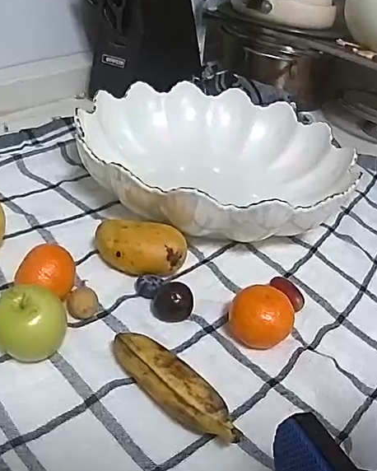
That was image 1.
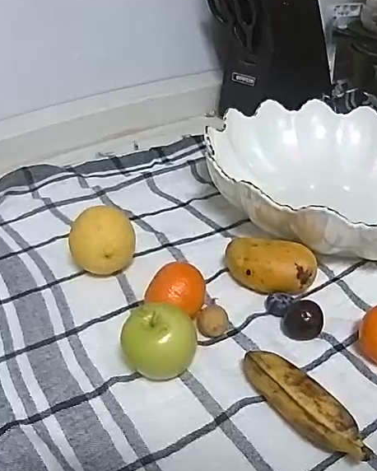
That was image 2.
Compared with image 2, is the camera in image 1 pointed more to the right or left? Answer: right
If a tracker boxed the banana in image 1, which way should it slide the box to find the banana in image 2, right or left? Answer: right
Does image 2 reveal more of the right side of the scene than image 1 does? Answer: no
